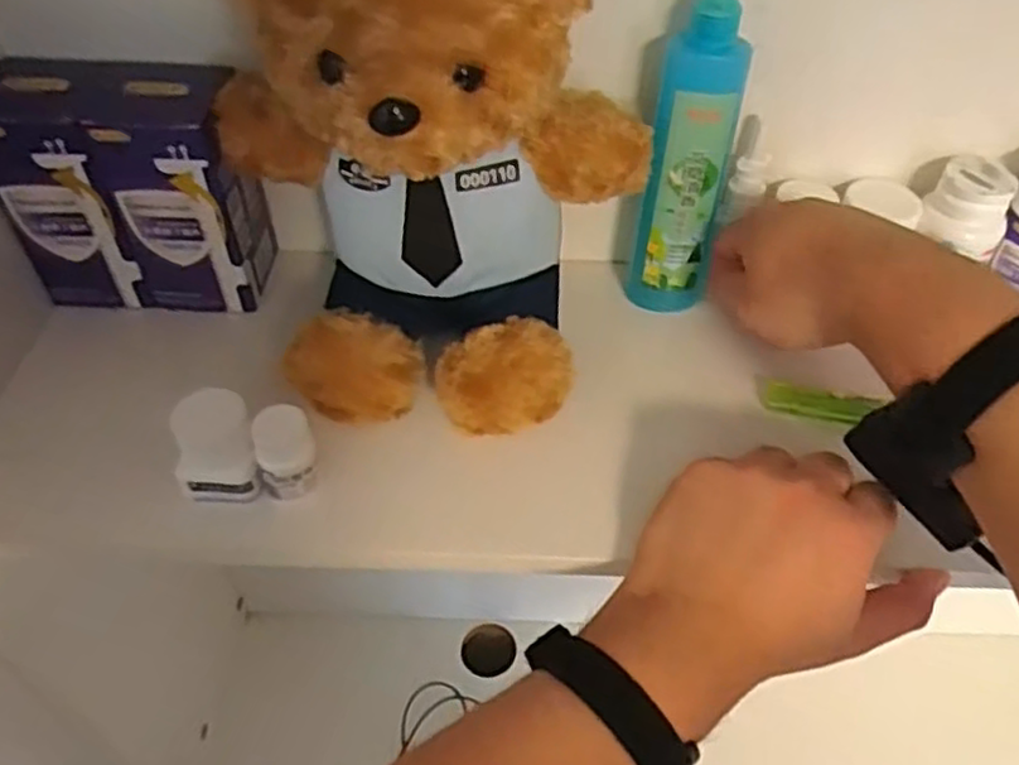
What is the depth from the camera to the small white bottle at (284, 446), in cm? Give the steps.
Edge pixels: (274, 404), (295, 498)
True span parallel to the image plane ≈ 4.6 cm
Span in the image = √((295 − 274)² + (498 − 404)²) = 96 px
Focal length ≈ 820 px
Depth = focal length × true span / span in the image = 820 × 4.6 / 96 = 39.3 cm
